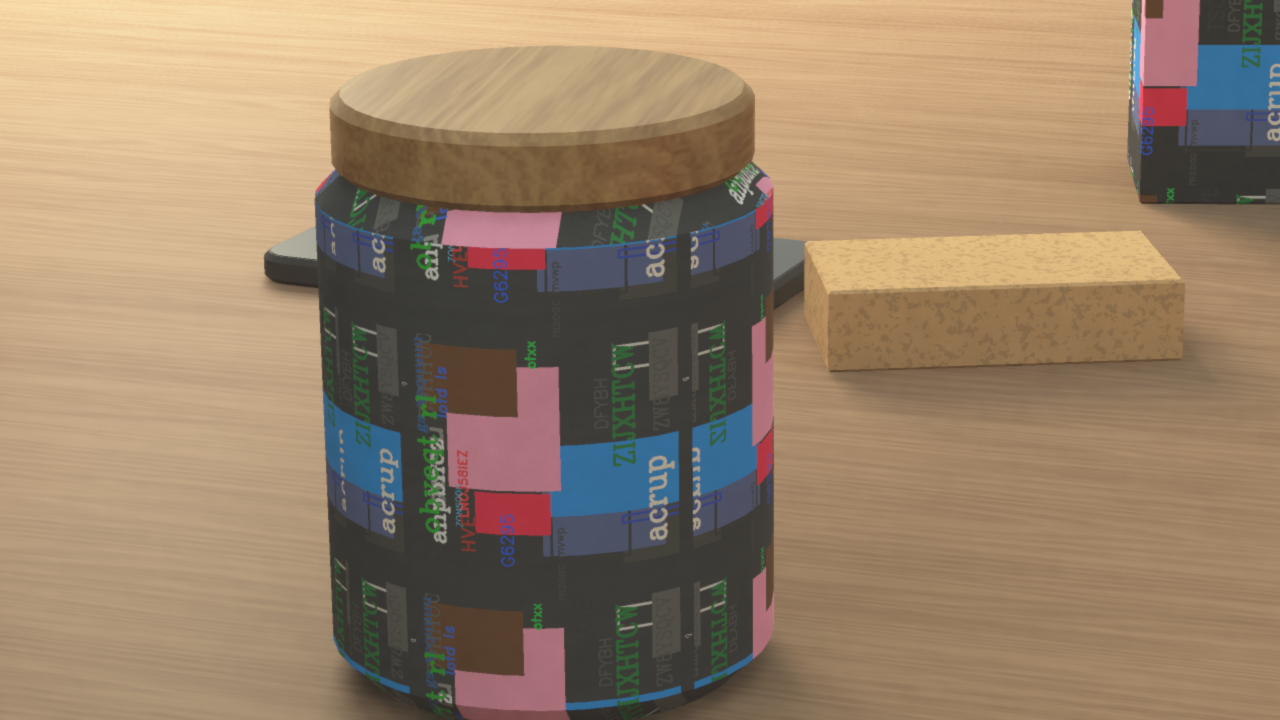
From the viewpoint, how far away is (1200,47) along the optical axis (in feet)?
3.25

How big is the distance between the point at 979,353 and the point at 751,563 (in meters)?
0.22

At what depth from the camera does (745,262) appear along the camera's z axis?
0.62 metres

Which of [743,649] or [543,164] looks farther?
[743,649]

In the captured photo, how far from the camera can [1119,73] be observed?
1.18 m

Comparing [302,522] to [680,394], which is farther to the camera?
[302,522]

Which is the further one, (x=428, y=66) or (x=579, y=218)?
(x=428, y=66)

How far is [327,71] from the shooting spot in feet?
3.95

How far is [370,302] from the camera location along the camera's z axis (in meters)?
0.62

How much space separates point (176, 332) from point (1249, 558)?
313 mm

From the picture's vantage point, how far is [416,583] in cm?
62.6

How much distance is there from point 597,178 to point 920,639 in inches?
5.20

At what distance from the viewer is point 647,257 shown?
60.5 cm

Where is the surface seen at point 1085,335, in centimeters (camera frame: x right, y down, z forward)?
(11.4, -0.6, 84.9)

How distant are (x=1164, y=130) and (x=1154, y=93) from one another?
0.039 ft

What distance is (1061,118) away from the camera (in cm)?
111.8

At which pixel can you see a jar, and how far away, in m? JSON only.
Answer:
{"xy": [548, 381], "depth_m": 0.607}

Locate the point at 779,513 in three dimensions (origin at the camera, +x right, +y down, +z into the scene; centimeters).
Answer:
(3.1, 3.4, 74.7)
